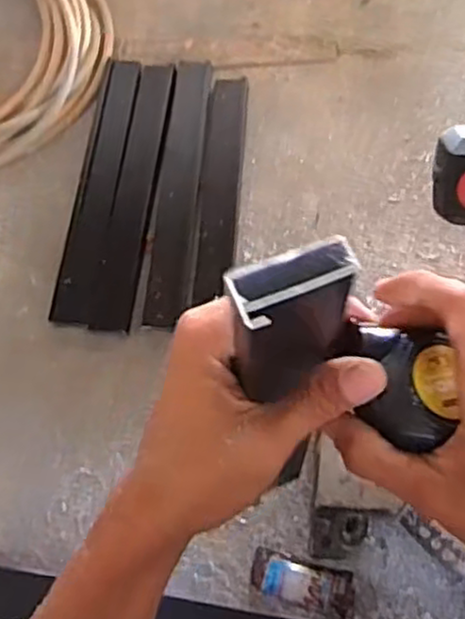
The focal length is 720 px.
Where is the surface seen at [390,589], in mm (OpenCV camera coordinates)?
(154, 270, 708)

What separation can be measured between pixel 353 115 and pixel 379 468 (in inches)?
27.37

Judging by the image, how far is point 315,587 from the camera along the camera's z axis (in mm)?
706

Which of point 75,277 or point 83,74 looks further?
point 83,74

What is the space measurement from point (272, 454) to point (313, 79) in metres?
0.748

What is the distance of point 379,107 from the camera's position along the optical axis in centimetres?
92.2

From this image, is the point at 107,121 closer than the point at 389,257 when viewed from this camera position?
No

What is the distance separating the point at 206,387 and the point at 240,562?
18.66 inches

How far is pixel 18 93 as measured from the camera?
3.150 feet

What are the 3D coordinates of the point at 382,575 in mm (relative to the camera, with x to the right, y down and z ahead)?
(147, 258, 713)

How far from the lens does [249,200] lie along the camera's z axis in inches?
35.22

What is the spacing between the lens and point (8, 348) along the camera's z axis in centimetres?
84.8

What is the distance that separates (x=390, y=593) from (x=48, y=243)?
550mm

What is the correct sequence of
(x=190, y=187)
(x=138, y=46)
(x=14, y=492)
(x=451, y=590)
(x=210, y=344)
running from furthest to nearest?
(x=138, y=46) > (x=190, y=187) > (x=14, y=492) > (x=451, y=590) > (x=210, y=344)

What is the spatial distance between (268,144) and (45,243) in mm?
305

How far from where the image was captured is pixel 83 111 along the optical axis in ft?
3.124

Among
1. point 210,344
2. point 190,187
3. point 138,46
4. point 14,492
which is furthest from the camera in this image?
point 138,46

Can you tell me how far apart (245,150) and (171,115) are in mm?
108

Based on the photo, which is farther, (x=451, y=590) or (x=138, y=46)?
(x=138, y=46)

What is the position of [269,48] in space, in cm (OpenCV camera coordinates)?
(5.1, -36.4, 97.6)

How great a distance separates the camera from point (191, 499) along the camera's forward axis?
1.049 feet

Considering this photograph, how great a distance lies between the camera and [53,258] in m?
0.886

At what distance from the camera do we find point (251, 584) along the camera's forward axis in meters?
0.723
